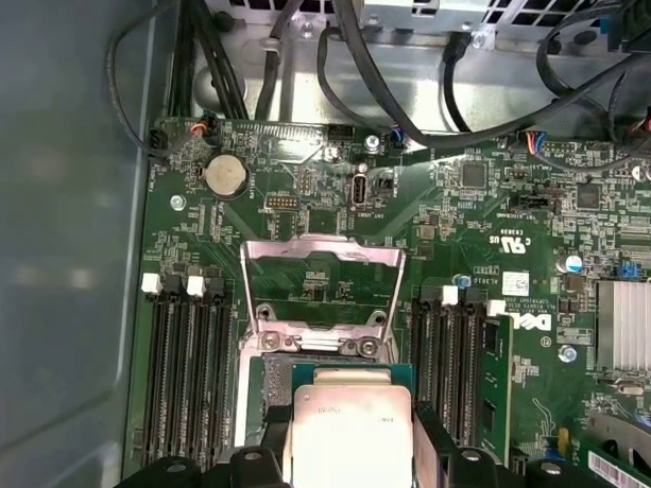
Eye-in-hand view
true distance the cpu cover at [322, 248] to the spot at [623, 321]:
15.3cm
the cpu cover at [322, 248] depth value:
15.5cm
measured depth of the spot at [377, 117]:
22.7cm
d(the spot at [497, 178], the spot at [377, 117]):
7.0cm
the spot at [220, 91] distance from the spot at [353, 21]:
10.3cm
